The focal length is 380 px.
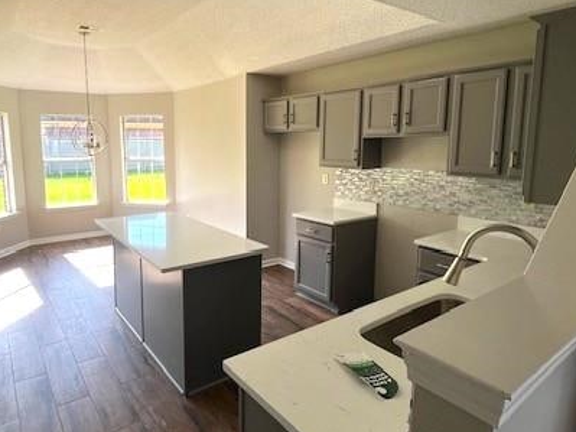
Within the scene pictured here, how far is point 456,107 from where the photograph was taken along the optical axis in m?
3.04

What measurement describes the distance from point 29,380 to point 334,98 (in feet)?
11.6

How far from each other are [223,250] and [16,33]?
3765 millimetres

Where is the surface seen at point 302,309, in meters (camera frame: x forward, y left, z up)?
(3.91, -0.10, -0.92)

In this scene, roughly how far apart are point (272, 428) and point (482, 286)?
1297mm

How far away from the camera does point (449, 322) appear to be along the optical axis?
0.82m

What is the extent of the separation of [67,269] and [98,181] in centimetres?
201

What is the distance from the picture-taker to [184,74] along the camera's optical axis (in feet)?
16.7

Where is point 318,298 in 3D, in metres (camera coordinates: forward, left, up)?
(4.00, -0.26, -0.82)

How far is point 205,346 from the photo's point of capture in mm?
2533

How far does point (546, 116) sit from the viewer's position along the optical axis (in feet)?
8.52

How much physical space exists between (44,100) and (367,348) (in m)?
5.95

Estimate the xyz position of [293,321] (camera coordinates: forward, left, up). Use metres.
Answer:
(3.65, -0.01, -0.97)

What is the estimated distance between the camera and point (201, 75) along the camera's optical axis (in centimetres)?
496

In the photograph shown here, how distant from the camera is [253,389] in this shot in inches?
46.7

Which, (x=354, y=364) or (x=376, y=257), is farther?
(x=376, y=257)

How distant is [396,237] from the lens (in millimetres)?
3967

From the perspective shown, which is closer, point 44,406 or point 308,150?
point 44,406

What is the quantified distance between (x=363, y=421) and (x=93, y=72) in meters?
5.78

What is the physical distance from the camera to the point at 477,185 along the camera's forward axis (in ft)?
11.1

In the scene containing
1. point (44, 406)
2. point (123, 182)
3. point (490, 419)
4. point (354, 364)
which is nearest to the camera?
point (490, 419)

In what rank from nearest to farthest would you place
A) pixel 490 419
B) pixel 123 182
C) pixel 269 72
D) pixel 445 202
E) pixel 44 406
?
pixel 490 419, pixel 44 406, pixel 445 202, pixel 269 72, pixel 123 182

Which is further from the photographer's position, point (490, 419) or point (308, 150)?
point (308, 150)
